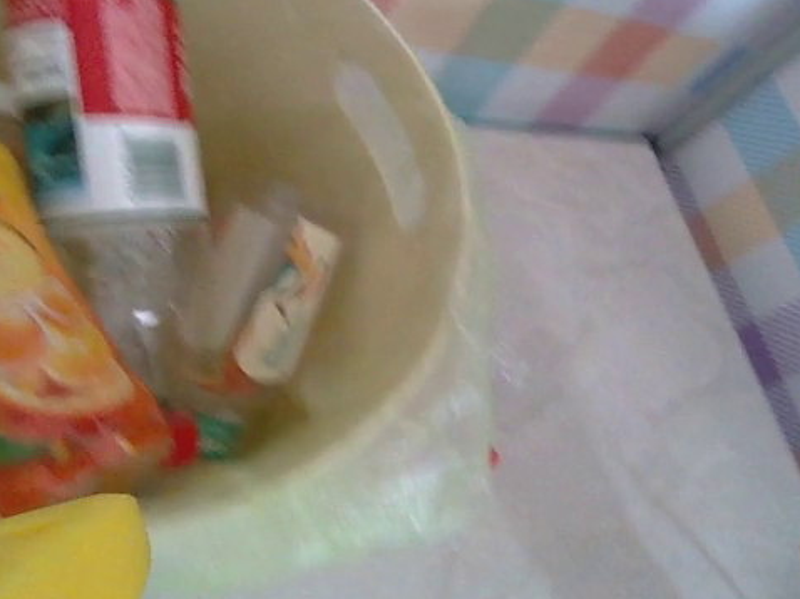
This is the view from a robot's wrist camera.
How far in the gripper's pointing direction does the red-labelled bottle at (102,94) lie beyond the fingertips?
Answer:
That'd be 177 millimeters.
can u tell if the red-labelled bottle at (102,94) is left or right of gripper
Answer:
Easy: left.
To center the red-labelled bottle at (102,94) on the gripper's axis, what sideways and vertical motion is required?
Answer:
Go 135 millimeters left and 29 millimeters up.
